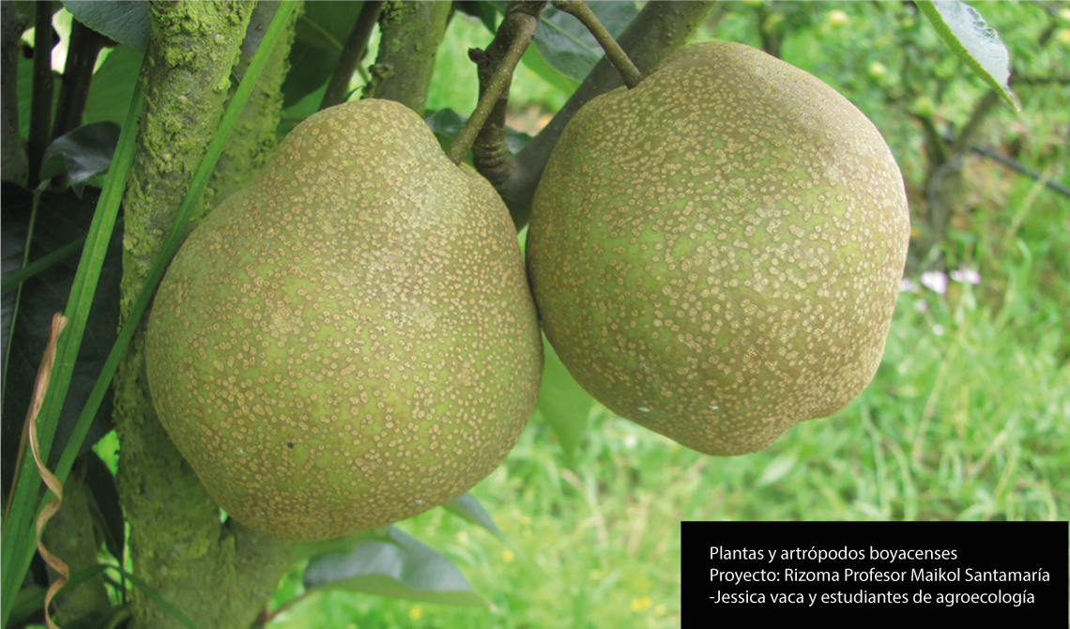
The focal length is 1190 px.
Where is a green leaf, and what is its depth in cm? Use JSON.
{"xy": [394, 572], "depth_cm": 37.1}
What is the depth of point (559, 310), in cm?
24.9
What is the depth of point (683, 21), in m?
0.262
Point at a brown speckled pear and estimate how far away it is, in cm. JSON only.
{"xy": [348, 331], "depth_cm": 22.5}
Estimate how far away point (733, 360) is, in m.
0.235
